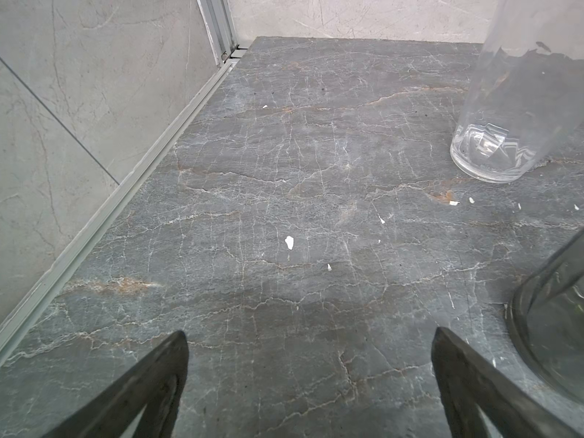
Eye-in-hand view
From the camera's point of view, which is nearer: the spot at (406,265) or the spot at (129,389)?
The spot at (129,389) is closer to the camera.
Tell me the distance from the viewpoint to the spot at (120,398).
Roughly 0.071 metres.
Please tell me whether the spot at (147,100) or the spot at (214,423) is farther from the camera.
That's the spot at (147,100).
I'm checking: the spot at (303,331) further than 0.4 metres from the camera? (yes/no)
No
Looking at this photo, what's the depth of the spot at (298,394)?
Its depth is about 0.134 metres.
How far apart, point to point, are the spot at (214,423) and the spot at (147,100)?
0.335 metres or so.
